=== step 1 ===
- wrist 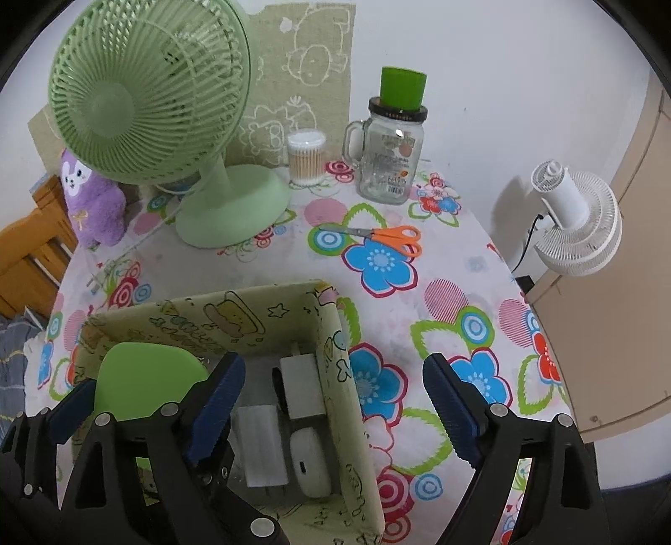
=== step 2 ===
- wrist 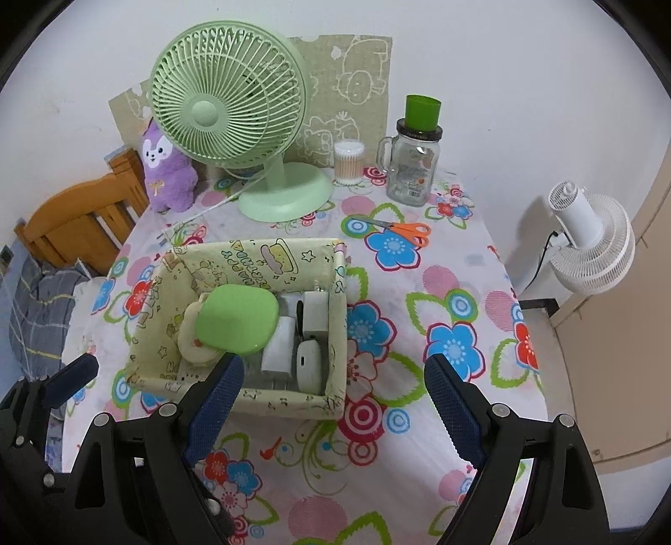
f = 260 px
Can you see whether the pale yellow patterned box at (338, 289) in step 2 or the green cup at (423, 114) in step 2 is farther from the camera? green cup
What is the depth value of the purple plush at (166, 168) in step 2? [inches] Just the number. 14.8
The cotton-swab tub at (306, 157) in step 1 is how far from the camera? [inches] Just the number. 12.9
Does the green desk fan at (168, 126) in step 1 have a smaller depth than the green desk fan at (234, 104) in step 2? yep
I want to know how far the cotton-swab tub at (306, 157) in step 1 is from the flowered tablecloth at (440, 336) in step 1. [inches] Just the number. 11.2
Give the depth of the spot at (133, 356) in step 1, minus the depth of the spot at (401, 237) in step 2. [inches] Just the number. -10.3
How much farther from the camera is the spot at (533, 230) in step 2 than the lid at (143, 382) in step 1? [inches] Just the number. 20.3
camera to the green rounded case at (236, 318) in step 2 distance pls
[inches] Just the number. 9.5
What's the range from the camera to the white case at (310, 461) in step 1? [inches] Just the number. 5.3
